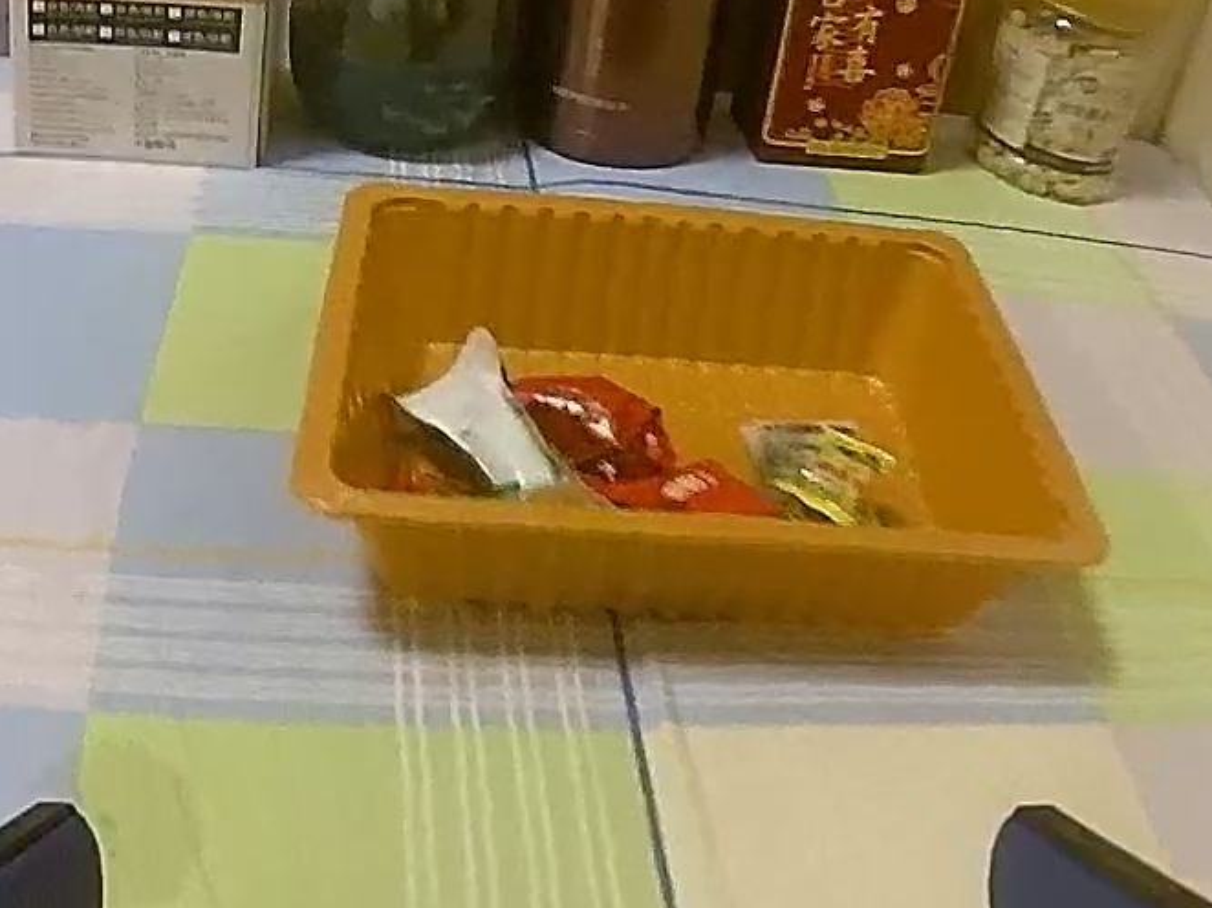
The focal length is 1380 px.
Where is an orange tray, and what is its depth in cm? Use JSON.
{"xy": [722, 313], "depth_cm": 59.5}
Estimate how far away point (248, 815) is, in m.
0.40
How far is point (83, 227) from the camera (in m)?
0.62
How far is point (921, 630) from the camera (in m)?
0.49
